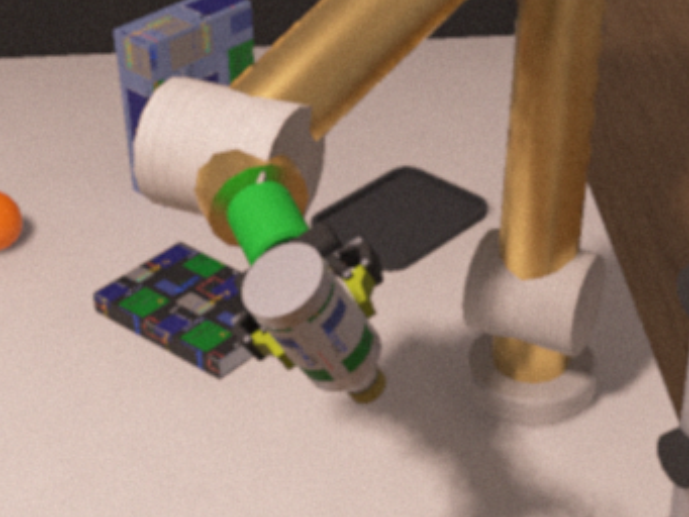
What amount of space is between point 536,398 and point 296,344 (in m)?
0.56

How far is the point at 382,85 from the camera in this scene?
7.156 feet

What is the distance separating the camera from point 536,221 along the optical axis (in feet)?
4.81

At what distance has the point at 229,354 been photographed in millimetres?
1638

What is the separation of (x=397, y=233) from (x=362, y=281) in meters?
0.78

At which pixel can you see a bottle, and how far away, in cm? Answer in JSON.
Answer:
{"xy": [316, 322], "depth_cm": 102.6}

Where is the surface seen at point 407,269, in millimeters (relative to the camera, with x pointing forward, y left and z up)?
(1800, -74, -13)

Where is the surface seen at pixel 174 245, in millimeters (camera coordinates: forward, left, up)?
(1808, 199, 15)

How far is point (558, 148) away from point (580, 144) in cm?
2.4

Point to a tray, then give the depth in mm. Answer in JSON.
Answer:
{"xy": [405, 215], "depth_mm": 1893}

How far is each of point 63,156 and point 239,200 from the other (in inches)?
36.34

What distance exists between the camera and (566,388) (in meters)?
1.55

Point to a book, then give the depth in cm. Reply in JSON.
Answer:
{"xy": [180, 307], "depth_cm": 170.5}

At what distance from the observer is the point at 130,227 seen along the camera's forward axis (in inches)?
74.44

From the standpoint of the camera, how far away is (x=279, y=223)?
44.64 inches

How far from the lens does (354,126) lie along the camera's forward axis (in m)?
2.09

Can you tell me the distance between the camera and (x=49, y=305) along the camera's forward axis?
5.771 feet
